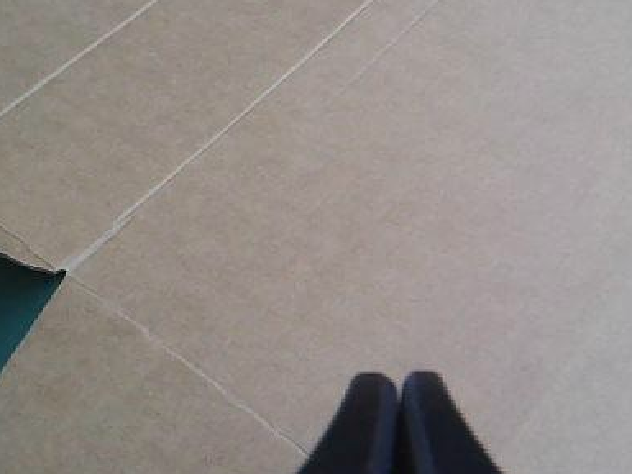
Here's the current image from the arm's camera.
farther one between the point at (x=542, y=4) and the point at (x=81, y=425)	point at (x=542, y=4)
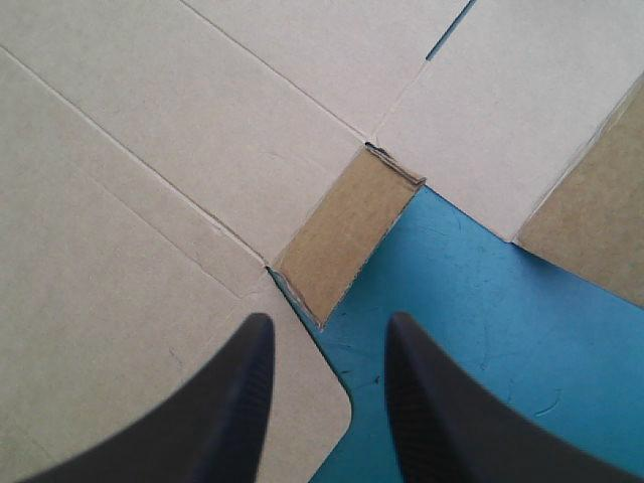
farther one between the point at (x=589, y=338) and the point at (x=28, y=275)	point at (x=28, y=275)
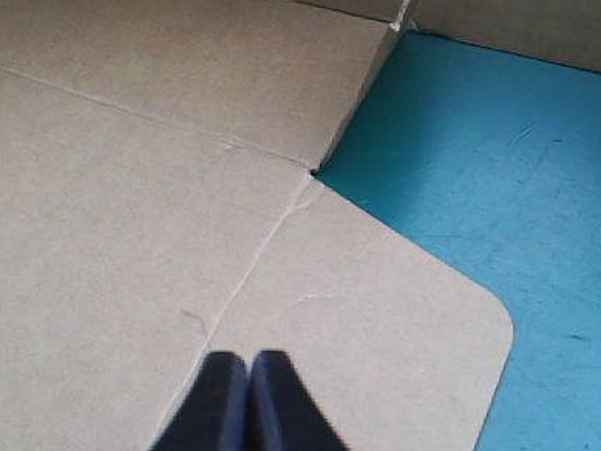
farther one between the point at (x=0, y=113) and the point at (x=342, y=288)	point at (x=0, y=113)
